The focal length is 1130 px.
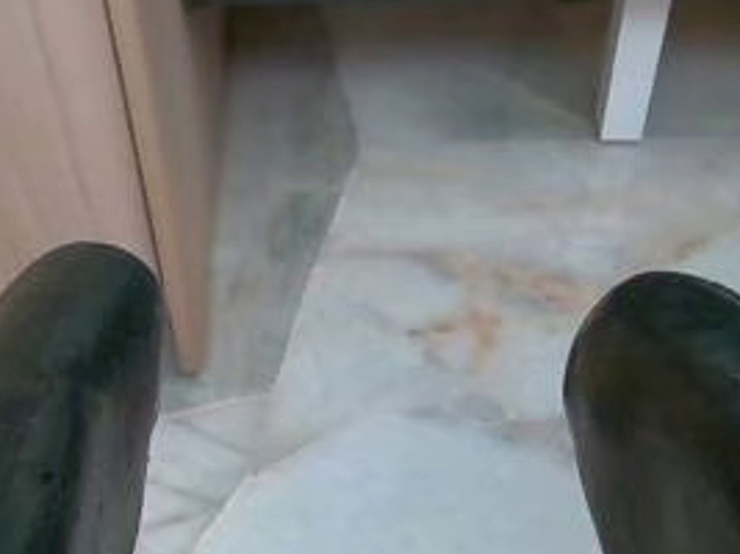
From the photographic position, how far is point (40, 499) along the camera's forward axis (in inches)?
2.53

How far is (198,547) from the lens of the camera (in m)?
0.749

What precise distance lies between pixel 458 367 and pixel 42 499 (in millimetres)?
800

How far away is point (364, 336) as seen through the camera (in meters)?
0.879

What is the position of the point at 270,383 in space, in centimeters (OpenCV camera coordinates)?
(-7.7, 8.1, 84.5)

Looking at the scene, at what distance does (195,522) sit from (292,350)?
165 mm

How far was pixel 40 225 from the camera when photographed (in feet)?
2.389

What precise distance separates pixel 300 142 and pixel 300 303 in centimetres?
20.2

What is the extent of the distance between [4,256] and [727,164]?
63.1 centimetres

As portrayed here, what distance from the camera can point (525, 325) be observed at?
0.887 m

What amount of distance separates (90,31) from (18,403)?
1.922ft

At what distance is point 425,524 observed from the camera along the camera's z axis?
0.765 metres

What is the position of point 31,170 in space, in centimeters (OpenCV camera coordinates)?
(-21.4, -6.7, 69.4)

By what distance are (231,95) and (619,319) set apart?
39.94 inches

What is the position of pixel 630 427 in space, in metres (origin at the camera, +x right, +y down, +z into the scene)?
(0.021, 0.012, 0.093)

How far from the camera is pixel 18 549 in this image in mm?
61

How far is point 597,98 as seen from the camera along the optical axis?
1.083 metres

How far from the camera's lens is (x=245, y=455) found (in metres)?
0.801
